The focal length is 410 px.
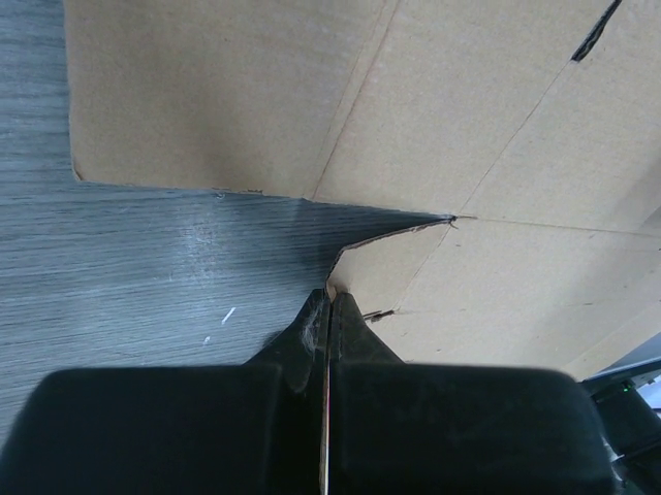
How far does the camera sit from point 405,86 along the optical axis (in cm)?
10.5

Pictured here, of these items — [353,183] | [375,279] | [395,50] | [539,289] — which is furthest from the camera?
[539,289]

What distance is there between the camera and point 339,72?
0.096 metres

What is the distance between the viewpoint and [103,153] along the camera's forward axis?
0.302 feet

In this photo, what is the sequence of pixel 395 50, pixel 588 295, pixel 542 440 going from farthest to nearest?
pixel 588 295
pixel 395 50
pixel 542 440

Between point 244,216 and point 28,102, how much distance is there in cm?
5.7

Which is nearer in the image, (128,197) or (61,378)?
(61,378)

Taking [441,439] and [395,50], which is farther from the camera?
[395,50]

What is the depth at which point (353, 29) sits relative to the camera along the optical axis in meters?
0.090

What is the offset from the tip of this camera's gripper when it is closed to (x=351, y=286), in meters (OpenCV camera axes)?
(0.010, -0.002, 0.012)

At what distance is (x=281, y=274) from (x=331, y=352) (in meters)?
0.060

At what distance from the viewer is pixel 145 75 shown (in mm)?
83

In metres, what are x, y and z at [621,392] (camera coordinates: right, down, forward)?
(0.332, 0.164, 0.457)

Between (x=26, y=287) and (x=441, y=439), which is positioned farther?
(x=26, y=287)

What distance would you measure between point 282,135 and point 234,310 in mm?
76

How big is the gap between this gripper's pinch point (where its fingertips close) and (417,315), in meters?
0.068

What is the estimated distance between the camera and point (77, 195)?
0.324 feet

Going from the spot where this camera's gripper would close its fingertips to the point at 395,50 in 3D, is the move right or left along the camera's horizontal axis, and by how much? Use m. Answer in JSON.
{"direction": "right", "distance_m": 0.018}

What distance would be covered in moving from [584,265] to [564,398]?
0.725ft

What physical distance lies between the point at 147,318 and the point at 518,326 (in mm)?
215

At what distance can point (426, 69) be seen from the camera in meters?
0.103

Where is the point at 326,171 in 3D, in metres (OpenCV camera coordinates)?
(-0.001, -0.022, 0.117)

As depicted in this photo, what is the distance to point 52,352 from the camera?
13.7 cm

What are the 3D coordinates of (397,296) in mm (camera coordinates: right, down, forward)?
(29, 21, 179)

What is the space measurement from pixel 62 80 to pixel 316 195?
6.7 cm

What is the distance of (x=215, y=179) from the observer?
107mm

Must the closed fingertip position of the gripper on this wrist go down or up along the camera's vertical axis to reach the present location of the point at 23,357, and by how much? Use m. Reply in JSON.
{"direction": "down", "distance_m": 0.020}
